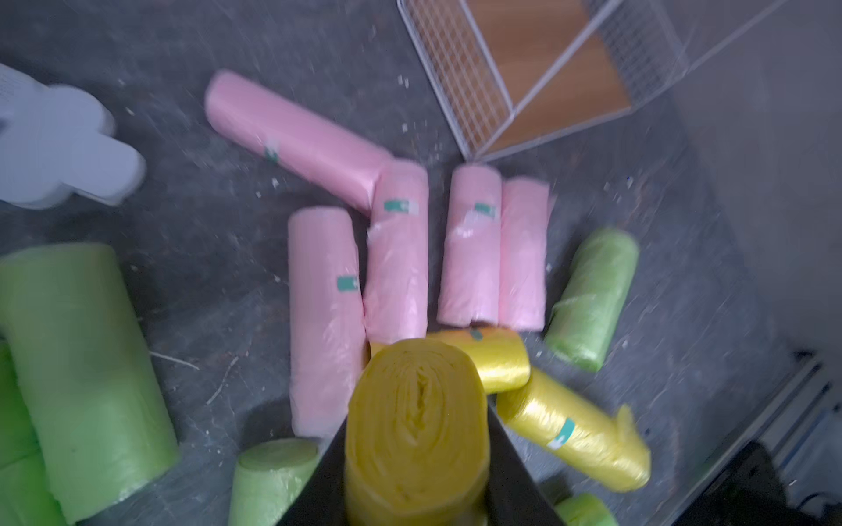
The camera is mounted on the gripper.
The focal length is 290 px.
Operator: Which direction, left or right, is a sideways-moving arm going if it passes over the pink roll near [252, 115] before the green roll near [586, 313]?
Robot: Right
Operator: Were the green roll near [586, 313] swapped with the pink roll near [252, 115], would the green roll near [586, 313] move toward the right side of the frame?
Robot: No
